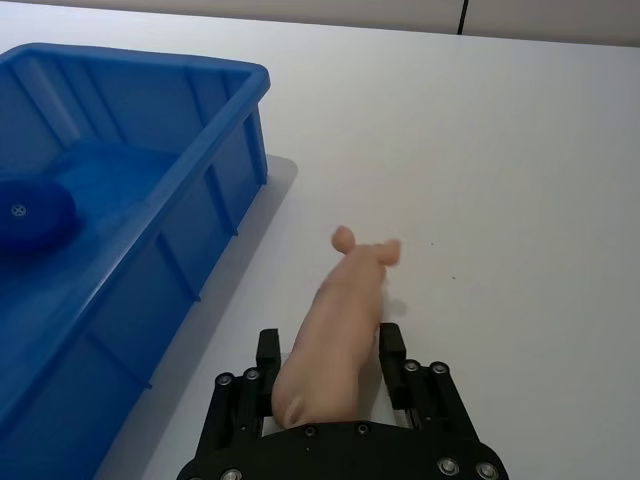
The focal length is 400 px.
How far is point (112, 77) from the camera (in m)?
0.25
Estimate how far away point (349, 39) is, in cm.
40.9
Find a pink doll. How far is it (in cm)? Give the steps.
Position in the image: (336, 329)
Edges: (302, 323), (375, 343)
Apparent span = √((375 − 302)² + (343 − 323)²) = 76 px
Physical span ≈ 2.9 cm
Distance from the camera = focal length × physical span / apparent span = 400 × 2.9 / 76 = 15.3 cm
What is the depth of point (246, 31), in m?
0.43
